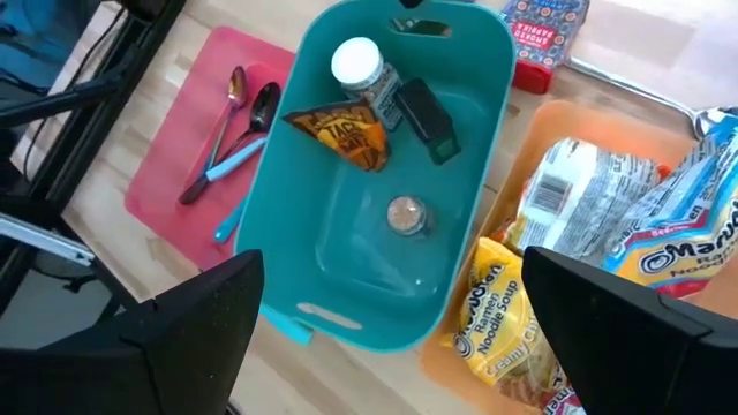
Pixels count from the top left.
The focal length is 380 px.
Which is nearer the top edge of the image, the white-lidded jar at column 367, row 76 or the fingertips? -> the white-lidded jar at column 367, row 76
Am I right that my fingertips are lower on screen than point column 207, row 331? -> no
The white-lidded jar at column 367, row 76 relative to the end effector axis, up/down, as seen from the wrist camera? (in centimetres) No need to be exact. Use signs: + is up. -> +5
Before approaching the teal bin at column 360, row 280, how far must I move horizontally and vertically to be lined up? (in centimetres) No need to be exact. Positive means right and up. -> -2, -16
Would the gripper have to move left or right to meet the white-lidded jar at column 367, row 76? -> left
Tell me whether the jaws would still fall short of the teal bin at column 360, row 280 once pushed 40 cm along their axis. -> no
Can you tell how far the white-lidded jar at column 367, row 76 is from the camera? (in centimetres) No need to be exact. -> 32
